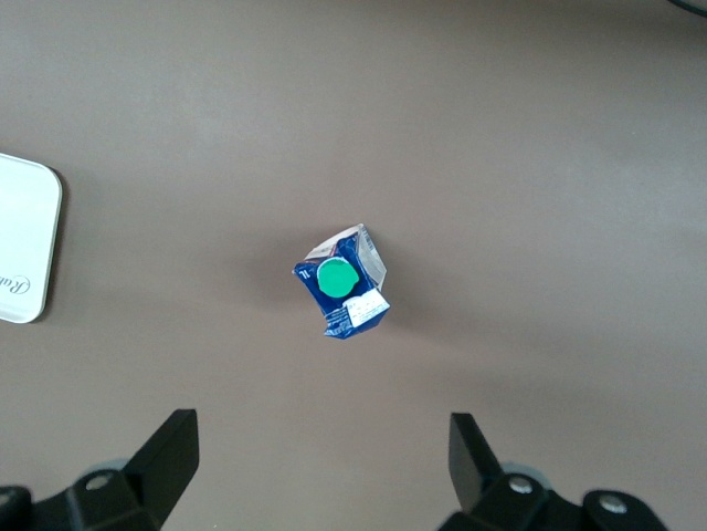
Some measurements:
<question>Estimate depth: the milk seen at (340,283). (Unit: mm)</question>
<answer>361 mm</answer>
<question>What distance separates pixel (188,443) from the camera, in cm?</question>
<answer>14.3 cm</answer>
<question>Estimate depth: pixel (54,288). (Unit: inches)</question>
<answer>22.8 in</answer>
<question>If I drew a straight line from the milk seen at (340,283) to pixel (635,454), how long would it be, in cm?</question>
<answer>50.7 cm</answer>
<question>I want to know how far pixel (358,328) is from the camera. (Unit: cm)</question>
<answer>37.4 cm</answer>
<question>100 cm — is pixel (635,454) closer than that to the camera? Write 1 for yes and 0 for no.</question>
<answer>1</answer>
